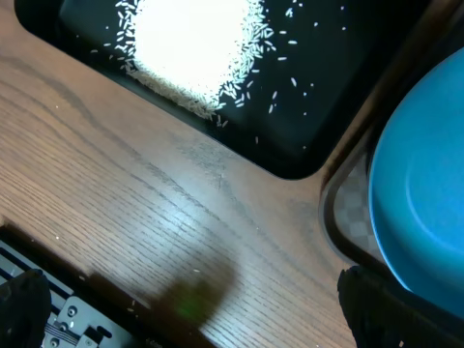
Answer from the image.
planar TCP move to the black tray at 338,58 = 4.5 inches to the right; 1.8 inches up
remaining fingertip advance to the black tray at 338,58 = 7.3 inches
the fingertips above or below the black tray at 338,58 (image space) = below
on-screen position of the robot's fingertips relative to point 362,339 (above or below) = above
